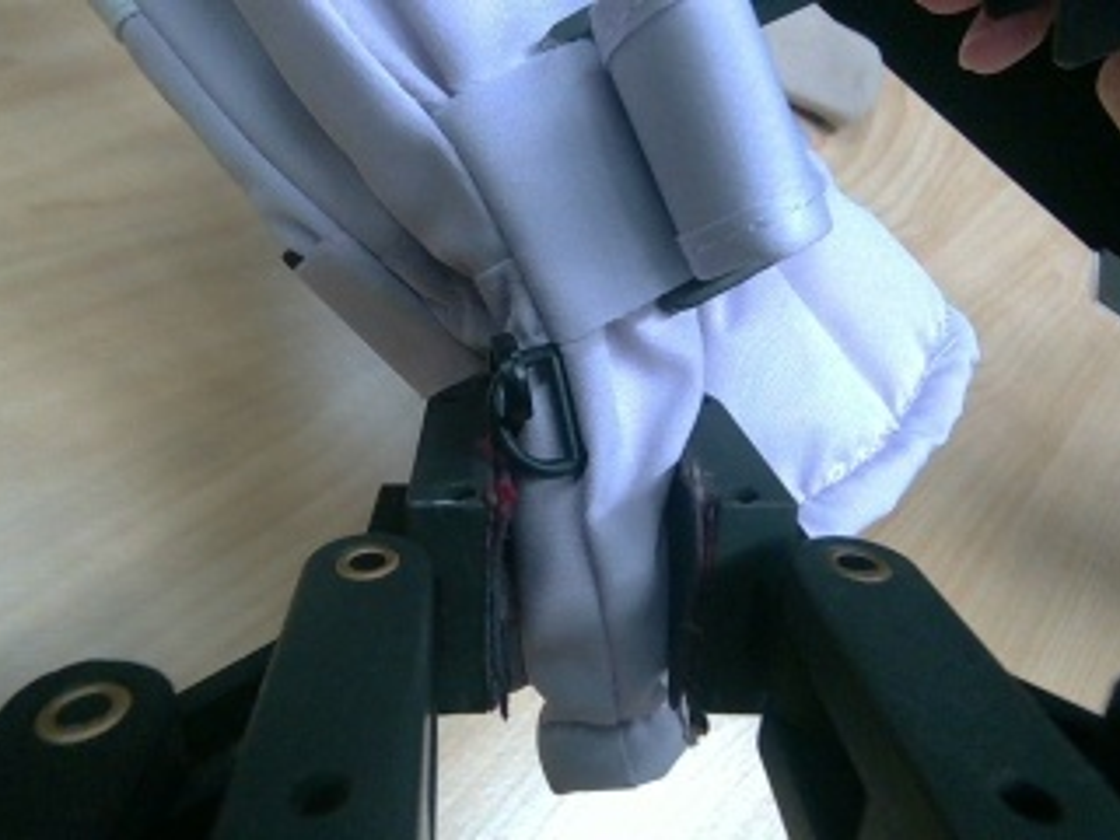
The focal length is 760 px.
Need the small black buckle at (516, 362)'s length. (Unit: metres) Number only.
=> 0.016
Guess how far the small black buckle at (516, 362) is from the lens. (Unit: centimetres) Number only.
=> 8.4
